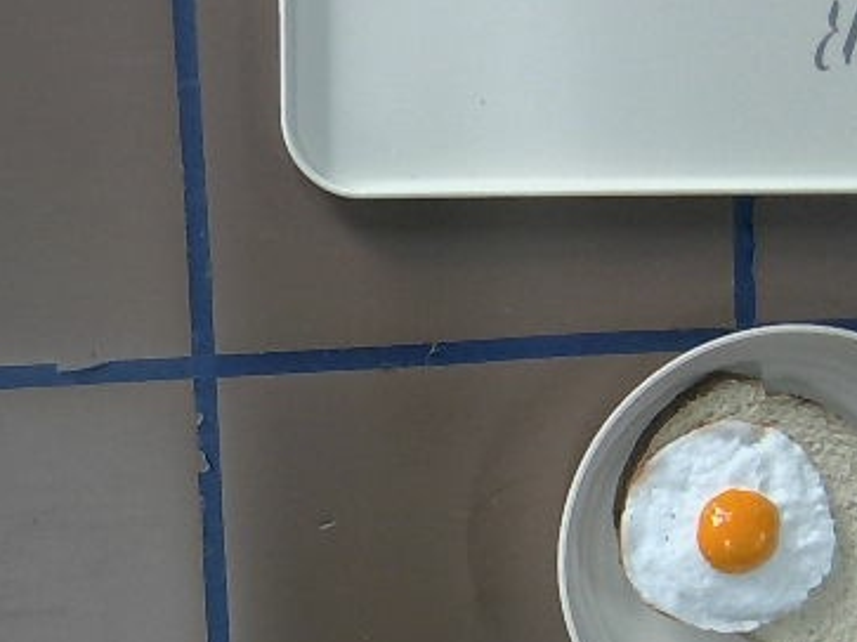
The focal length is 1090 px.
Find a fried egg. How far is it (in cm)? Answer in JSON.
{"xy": [728, 534], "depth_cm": 45.7}
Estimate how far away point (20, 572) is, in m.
0.488
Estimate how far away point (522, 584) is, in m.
0.494
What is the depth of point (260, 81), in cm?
47.1
